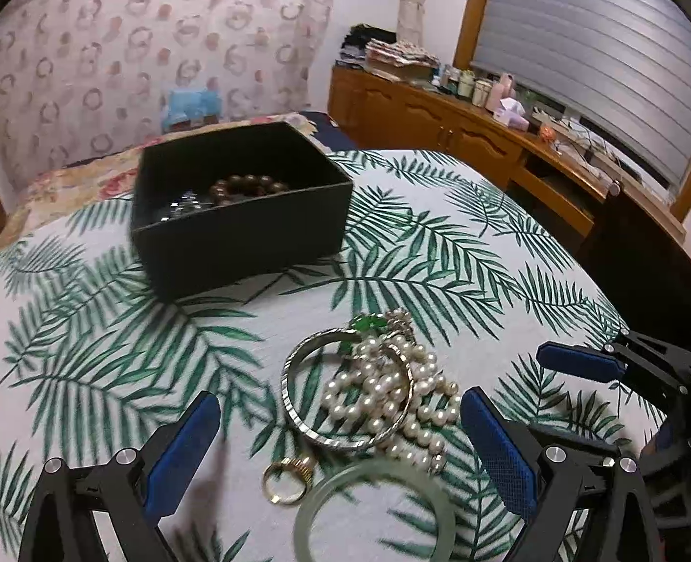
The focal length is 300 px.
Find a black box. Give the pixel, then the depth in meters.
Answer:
(242,233), 0.156 meters

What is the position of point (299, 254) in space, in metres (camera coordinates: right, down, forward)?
(-0.029, -0.017, 0.190)

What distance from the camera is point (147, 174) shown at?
18.4cm

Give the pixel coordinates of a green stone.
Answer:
[367, 322]

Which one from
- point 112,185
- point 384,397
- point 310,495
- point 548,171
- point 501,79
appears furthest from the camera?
point 501,79

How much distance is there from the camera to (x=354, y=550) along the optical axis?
89 millimetres

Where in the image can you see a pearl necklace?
[390, 390]

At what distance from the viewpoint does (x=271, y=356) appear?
149 mm

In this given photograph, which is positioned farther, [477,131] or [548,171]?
[477,131]

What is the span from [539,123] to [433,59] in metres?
0.707

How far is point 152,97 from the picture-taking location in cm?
131.5

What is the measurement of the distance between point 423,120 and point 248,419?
1.559 m

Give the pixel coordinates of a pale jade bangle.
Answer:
[373,532]

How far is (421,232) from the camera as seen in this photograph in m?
0.246

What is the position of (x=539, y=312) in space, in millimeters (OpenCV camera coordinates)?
(156, 22, 205)

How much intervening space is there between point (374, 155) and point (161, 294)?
0.941 feet

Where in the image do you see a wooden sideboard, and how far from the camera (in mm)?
(464, 126), 1153 mm

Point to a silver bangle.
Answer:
(294, 390)

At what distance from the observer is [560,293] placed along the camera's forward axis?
0.751 feet

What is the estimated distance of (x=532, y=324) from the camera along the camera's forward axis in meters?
0.196

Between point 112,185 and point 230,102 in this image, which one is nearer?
point 112,185

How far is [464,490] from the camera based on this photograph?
11.2 cm

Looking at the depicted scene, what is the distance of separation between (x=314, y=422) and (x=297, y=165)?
0.196 m
